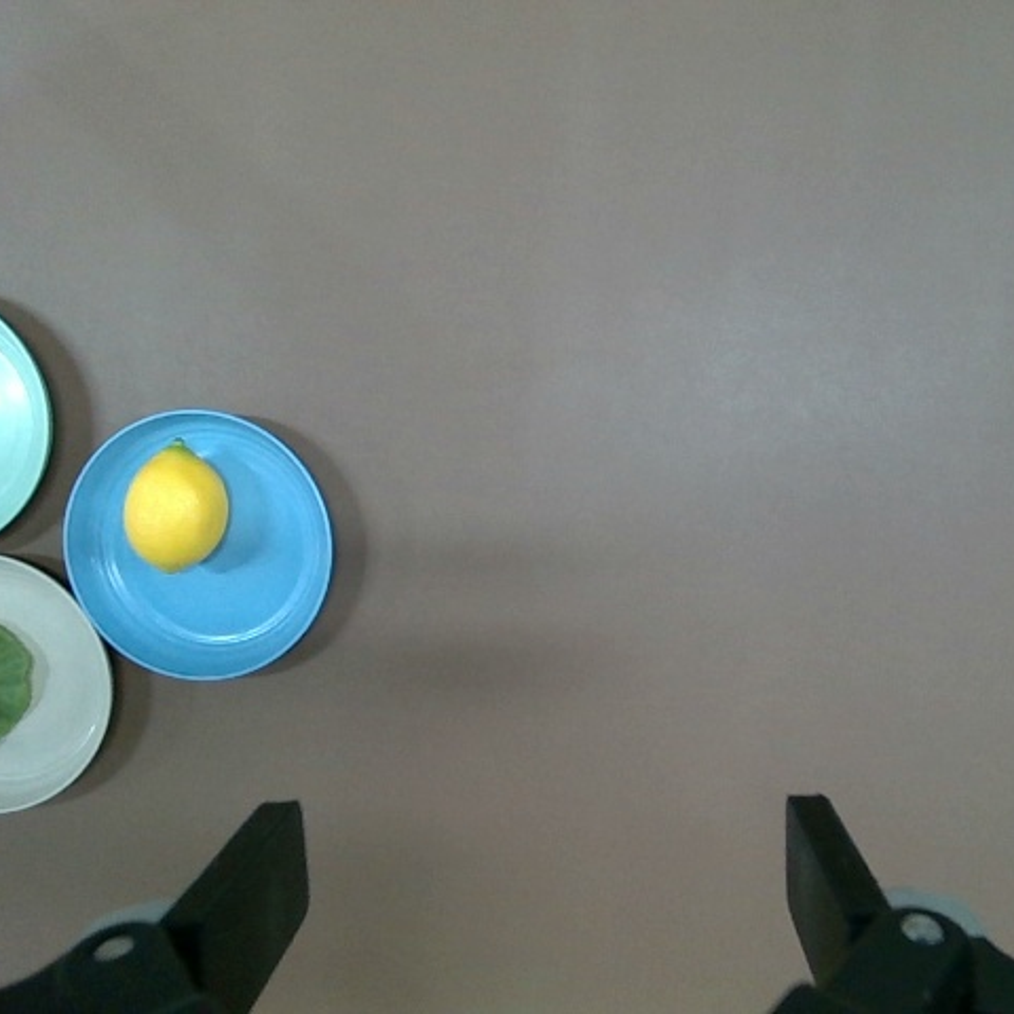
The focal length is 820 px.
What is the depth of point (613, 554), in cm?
60.7
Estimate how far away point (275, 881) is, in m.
0.13
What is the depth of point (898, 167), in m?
0.58
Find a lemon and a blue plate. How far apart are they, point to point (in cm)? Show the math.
Lemon: pixel (178, 495), depth ≈ 55.4 cm
Blue plate: pixel (210, 622), depth ≈ 61.1 cm
Difference in the image plane ≈ 9.4 cm
Depth difference = 61.1 - 55.4 = 5.7 cm
Total distance = √(difference in the image plane² + depth difference²) = √(9.4² + 5.7²) = 11.0 cm
